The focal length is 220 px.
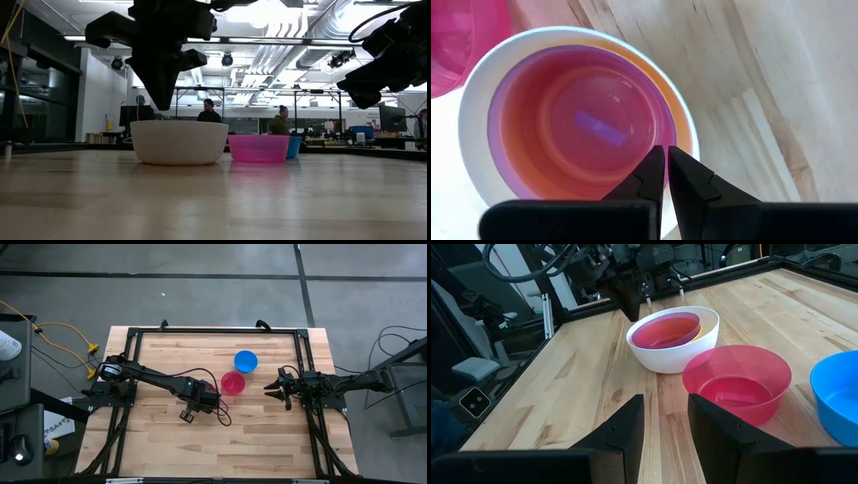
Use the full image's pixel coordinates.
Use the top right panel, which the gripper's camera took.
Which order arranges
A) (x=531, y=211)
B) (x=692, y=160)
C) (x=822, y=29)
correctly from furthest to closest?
(x=822, y=29) → (x=692, y=160) → (x=531, y=211)

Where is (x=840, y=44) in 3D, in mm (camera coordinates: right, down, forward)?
(148, -59, 163)

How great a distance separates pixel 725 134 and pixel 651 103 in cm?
7.7

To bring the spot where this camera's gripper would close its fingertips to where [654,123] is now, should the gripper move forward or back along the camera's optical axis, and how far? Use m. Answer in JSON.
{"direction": "forward", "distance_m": 0.054}

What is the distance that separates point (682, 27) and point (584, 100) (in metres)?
0.099

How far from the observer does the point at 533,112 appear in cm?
16.0

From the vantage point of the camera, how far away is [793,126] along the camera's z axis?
0.181m

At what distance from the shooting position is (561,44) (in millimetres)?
132

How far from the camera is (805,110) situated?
0.177 metres

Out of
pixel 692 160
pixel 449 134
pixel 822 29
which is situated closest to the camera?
pixel 692 160

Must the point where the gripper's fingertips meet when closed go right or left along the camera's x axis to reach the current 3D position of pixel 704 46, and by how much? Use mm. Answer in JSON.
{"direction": "right", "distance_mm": 38}

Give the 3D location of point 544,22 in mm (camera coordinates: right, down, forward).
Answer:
(-91, -89, 191)

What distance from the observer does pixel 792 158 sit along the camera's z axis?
187 millimetres

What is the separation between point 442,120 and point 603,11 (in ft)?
0.689

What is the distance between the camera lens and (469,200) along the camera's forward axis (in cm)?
24.8

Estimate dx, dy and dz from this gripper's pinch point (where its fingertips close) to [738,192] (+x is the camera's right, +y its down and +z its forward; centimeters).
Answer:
(1.6, 0.1, -4.8)

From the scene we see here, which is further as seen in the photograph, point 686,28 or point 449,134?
point 449,134

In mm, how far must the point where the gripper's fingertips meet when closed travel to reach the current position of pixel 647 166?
31

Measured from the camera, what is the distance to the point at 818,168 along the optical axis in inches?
7.30

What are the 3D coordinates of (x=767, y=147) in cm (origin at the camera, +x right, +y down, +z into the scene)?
(10.6, 2.2, 18.8)

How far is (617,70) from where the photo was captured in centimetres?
15.6

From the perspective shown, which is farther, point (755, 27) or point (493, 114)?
point (755, 27)

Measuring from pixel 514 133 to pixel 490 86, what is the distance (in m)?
0.037

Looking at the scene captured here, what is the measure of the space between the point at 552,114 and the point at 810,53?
0.680ft

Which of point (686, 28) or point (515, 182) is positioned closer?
point (515, 182)

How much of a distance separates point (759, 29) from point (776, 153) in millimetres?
105

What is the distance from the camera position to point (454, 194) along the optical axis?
0.250m
